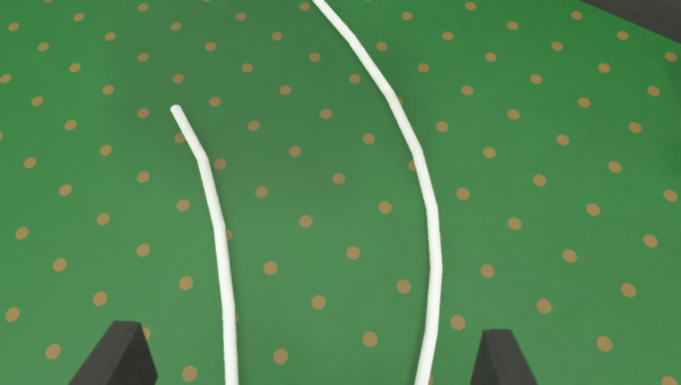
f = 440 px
Give the 3D distance separating the surface at [182, 315] and the surface at [346, 380]. Answer: My estimate is 6.9cm.
What's the depth of the surface at [346, 380] in this frame? Answer: Depth: 16.2cm.
Estimate the camera's range to the surface at [184, 281]. Answer: Approximately 17.8cm.
Between the surface at [579, 103] and the surface at [509, 338], how far is it? Answer: Roughly 14.4cm in a straight line.
What depth would a depth sensor at the camera report for the surface at [579, 103]? Answer: I'd say 20.7cm.
Is the surface at [672, 69] nearer the camera than the surface at [182, 315] is? Answer: nope
From this vantage point, how far off is the surface at [343, 208]? Answer: The camera is 18.9cm from the surface at [343, 208].
